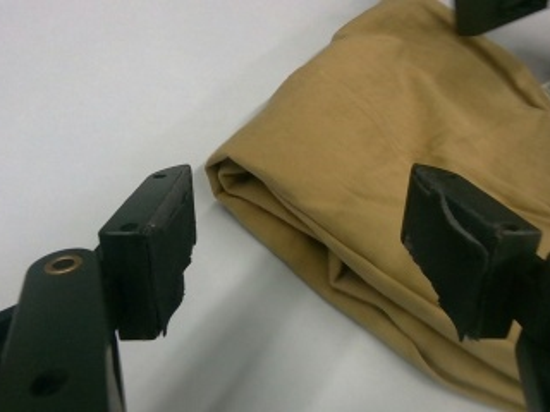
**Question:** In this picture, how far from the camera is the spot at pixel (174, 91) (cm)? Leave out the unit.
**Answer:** 18.9

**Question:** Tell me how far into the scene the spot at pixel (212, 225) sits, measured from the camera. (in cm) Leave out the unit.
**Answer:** 15.5

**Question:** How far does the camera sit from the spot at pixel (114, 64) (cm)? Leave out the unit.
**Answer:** 18.9

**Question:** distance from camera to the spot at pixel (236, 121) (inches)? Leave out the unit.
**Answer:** 7.4

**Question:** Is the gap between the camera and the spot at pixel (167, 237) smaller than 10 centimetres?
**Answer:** yes

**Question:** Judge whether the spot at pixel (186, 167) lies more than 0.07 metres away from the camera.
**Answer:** yes

